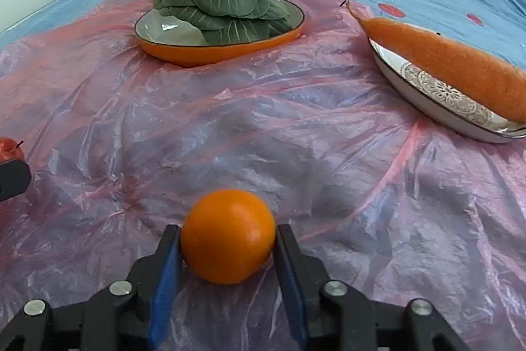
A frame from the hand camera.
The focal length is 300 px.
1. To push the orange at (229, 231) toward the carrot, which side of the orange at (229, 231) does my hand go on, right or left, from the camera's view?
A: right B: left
B: left
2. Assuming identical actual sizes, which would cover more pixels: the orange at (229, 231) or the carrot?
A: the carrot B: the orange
B: the orange
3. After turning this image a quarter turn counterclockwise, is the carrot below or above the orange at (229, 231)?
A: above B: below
A: above
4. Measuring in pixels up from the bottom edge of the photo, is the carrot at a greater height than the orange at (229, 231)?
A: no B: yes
B: yes
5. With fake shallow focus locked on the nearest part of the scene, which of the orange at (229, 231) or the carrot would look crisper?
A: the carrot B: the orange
B: the orange
